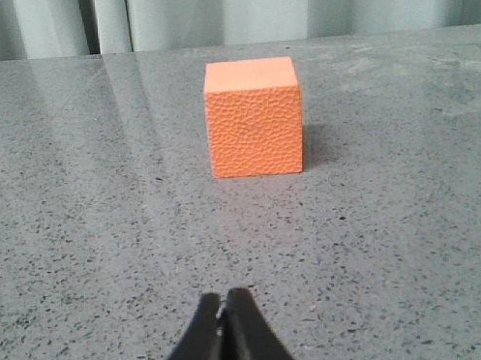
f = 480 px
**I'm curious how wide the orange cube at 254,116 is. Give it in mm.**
I'd say 58mm.

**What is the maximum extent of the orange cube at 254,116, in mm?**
I make the orange cube at 254,116 about 83mm.

